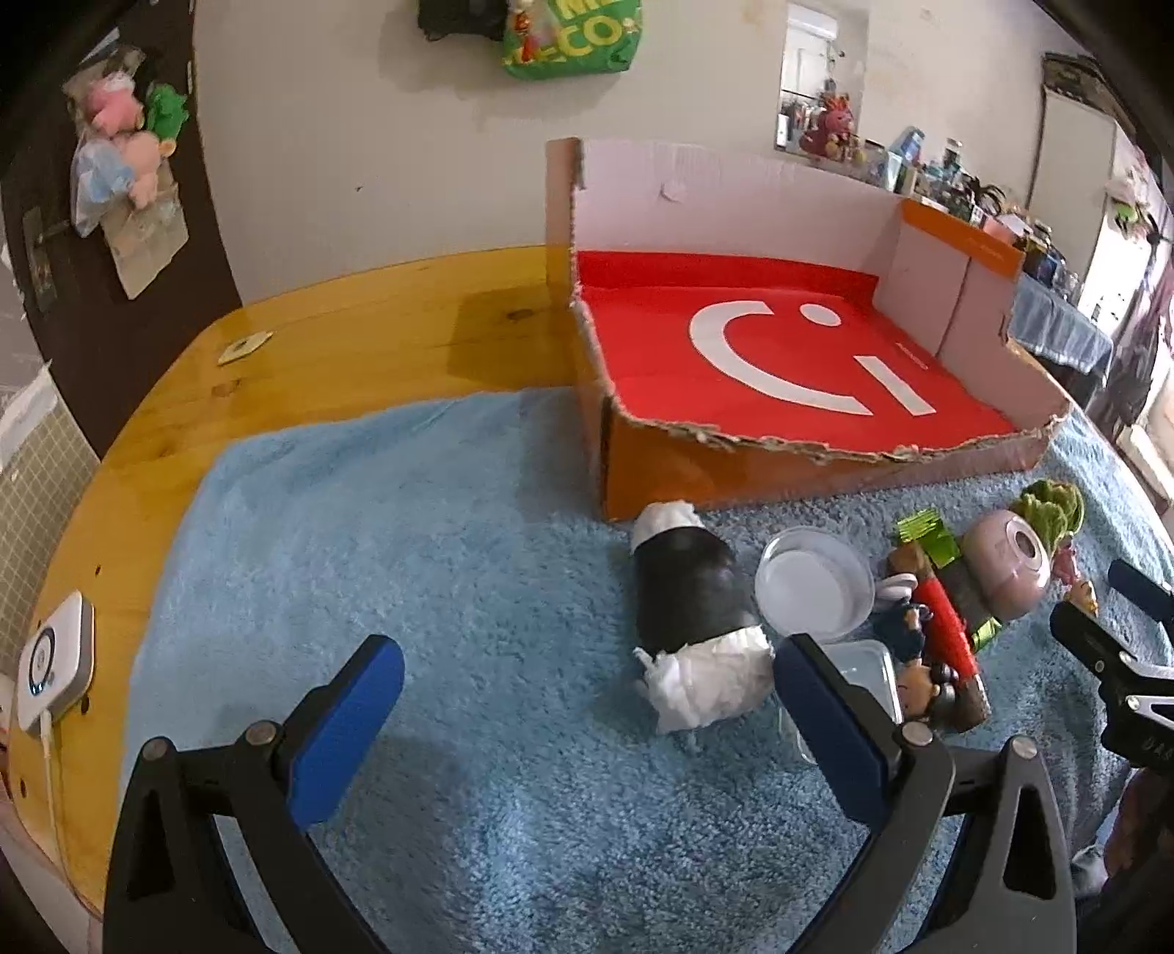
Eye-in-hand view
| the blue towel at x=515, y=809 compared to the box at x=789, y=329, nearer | blue towel |
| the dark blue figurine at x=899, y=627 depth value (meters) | 0.112 |
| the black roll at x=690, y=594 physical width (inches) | 1.2 |
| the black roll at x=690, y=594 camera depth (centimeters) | 11.6 |
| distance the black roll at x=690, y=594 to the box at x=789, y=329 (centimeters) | 22.0 |
